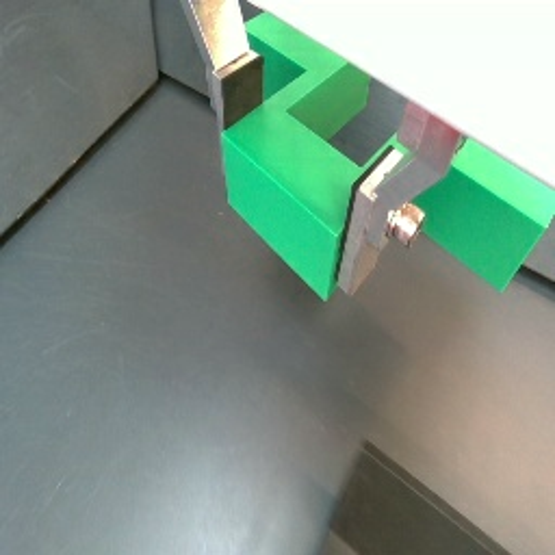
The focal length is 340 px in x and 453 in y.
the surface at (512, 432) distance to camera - 19 cm
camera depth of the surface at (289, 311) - 23 cm
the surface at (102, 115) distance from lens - 29 cm
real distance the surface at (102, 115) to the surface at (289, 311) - 21 cm
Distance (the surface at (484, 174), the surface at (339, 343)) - 11 cm
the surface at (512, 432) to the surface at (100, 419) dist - 24 cm
